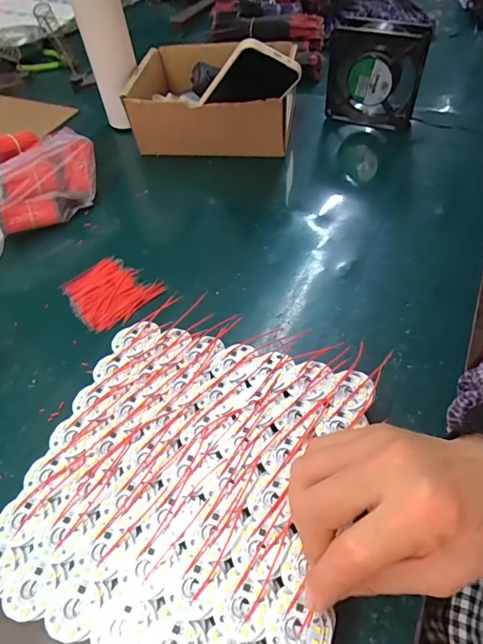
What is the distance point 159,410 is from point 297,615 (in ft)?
0.53

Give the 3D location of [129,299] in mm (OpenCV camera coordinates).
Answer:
(-117, -24, 447)

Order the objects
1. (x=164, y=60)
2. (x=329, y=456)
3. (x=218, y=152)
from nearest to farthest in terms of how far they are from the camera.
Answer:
(x=329, y=456)
(x=218, y=152)
(x=164, y=60)

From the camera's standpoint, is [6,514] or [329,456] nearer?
[329,456]

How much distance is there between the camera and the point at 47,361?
40.8 centimetres

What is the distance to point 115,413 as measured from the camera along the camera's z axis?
12.84 inches

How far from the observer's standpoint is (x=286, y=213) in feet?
1.68

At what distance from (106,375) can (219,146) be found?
14.46 inches

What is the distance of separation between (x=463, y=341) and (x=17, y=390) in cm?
40.6

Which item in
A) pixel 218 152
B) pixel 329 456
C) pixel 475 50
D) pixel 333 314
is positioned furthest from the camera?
pixel 475 50

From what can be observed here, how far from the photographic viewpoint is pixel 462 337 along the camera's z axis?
1.277 feet

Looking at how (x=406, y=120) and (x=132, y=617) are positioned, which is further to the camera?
(x=406, y=120)

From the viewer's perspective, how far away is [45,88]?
0.79m

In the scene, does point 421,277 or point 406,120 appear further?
point 406,120

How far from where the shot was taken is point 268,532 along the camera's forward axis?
264 mm

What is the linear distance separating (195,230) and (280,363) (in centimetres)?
25.3

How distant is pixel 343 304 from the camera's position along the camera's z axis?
0.42 m

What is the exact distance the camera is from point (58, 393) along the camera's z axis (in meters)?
0.39

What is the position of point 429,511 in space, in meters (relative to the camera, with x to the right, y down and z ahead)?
(0.081, 0.081, 0.184)

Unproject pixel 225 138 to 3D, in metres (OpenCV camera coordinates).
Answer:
(-0.021, -0.240, 0.564)

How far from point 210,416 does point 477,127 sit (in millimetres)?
540

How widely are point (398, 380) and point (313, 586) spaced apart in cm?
20.0

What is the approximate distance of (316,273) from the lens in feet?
1.48
